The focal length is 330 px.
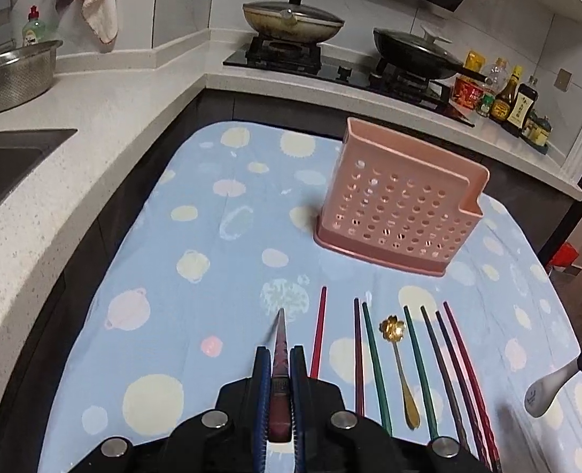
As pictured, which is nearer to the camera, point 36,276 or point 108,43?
point 36,276

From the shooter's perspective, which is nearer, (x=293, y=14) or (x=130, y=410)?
(x=130, y=410)

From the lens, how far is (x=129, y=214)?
0.45m

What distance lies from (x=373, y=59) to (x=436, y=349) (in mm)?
1224

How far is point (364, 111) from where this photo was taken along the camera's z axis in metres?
0.77

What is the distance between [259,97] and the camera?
2.498 feet

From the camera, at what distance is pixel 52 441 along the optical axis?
0.551 feet

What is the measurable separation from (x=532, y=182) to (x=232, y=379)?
3.604 feet

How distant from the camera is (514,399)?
0.911 ft

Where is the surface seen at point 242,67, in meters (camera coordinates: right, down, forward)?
(-0.124, -0.453, 0.789)

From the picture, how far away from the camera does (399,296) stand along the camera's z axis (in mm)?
361

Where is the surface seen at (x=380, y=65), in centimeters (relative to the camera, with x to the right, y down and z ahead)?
(32.8, -63.2, 106.0)

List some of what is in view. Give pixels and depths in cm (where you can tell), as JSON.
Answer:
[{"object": "pink perforated utensil holder", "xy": [402, 201], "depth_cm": 34.0}, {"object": "steel colander", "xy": [12, 75]}, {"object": "dark red chopstick", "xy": [279, 350]}, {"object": "gold spoon", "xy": [396, 350], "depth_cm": 30.5}, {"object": "blue cloth", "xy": [193, 265], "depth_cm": 32.7}]

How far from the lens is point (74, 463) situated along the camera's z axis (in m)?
0.16

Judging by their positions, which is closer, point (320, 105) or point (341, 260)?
point (341, 260)

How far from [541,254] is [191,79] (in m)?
1.39

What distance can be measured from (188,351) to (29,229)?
20.0 centimetres

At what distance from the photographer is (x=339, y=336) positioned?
305 mm
